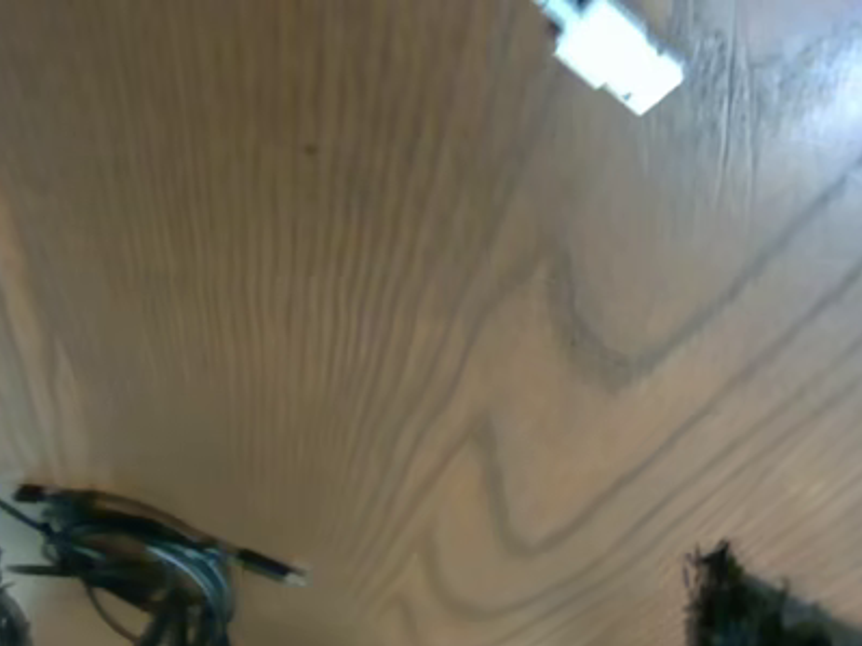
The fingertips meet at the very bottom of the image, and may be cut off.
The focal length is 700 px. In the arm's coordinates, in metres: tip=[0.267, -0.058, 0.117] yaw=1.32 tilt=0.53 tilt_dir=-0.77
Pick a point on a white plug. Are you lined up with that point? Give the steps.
White plug: at (610, 50)
Where the gripper would land: (493, 131)
Gap right in the picture ~ 0.022 m
Gap up in the picture ~ 0.023 m
Picture right, in the arm's axes = (cos(yaw), sin(yaw)) = (cos(1.32), sin(1.32)) = (0.248, 0.969)
Picture up, in the arm's axes = (-sin(yaw), cos(yaw)) = (-0.969, 0.248)
Move = gap right * picture right + gap up * picture up = 0.022 * (0.248, 0.969) + 0.023 * (-0.969, 0.248) = (-0.017, 0.027) m
New position = tip + move = (0.267, -0.058) + (-0.017, 0.027) = (0.250, -0.031) m
Length of the move = sqrt((-0.017)**2 + 0.027**2) = 0.032 m
Lined up (within 0.02 m)? 0.032 >= 0.02, so no
